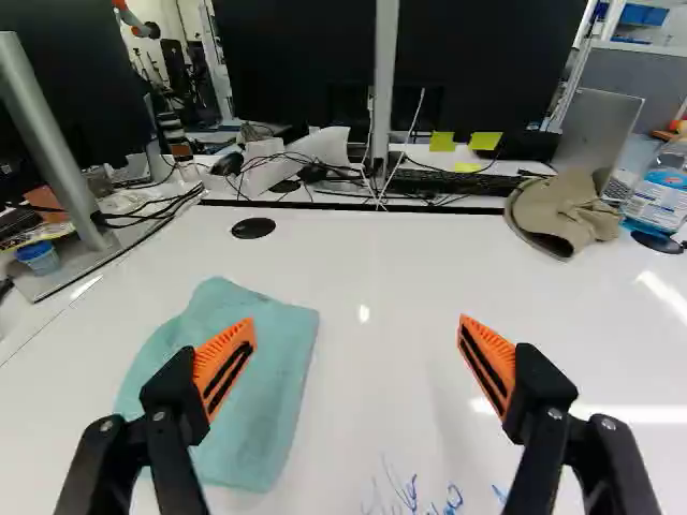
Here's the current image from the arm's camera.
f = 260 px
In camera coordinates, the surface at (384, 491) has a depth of 19 cm.
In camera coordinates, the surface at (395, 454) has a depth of 21 cm.
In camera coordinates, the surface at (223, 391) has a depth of 14 cm.
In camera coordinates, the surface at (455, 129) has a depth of 61 cm.
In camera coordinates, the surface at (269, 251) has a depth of 44 cm.
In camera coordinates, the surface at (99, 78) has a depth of 51 cm.
